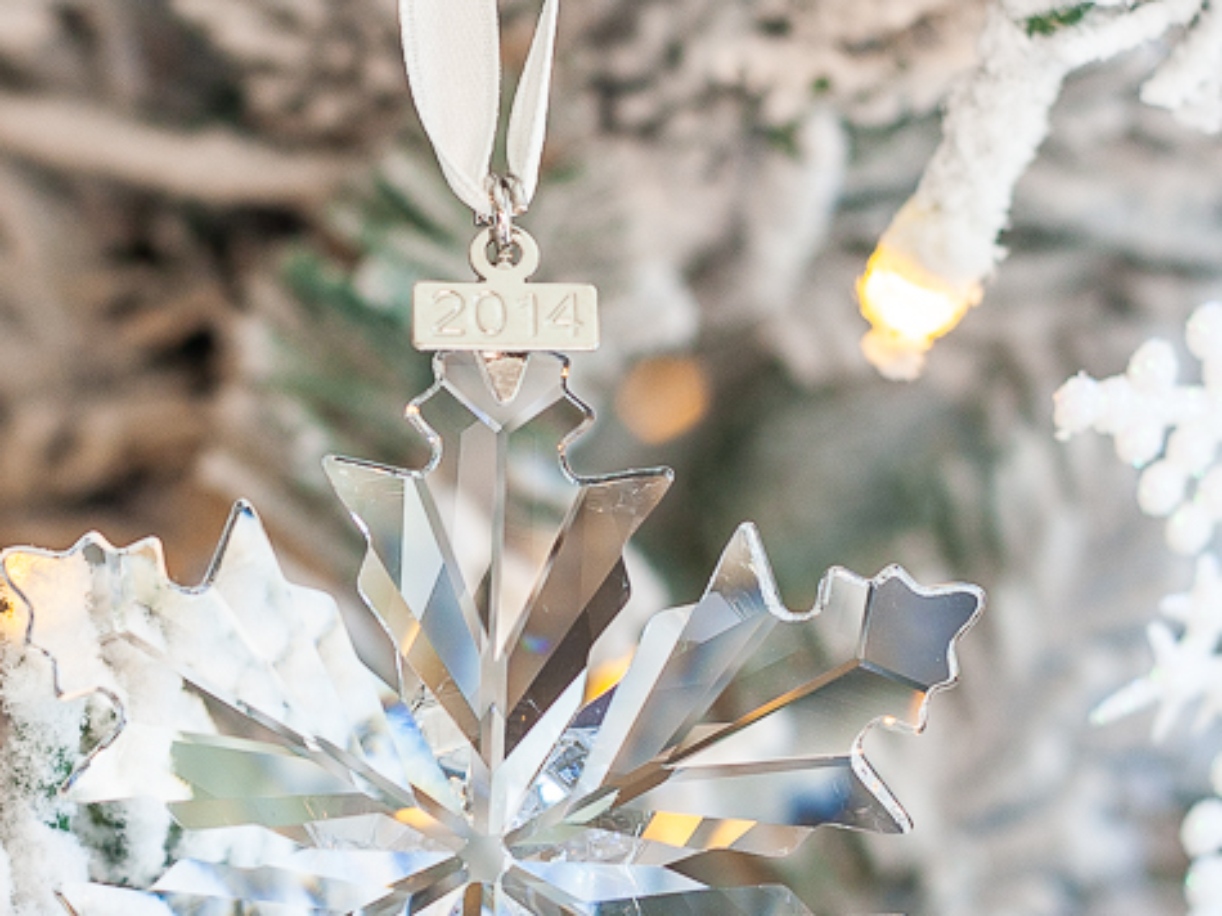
Question: Estimate depth: the crystal snowflake ornament at x=518, y=837. A rough figure will do. Say it as you would aloud.
Answer: Fifteen centimetres.

